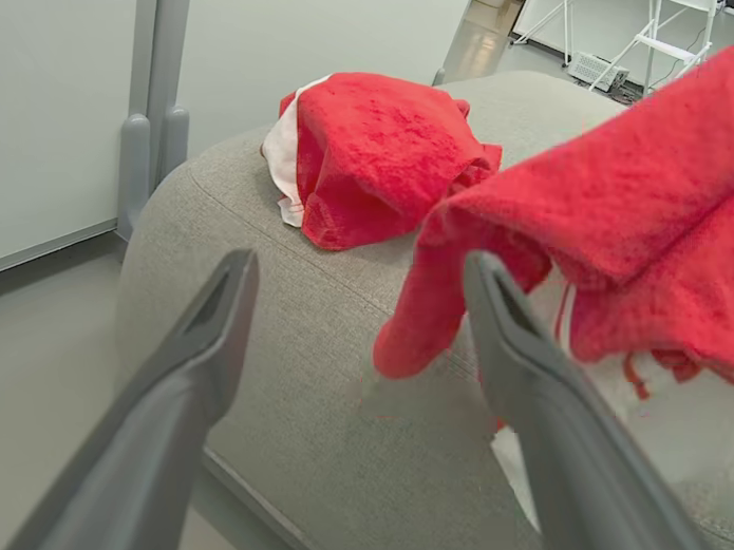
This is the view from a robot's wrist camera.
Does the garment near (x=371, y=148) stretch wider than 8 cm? yes
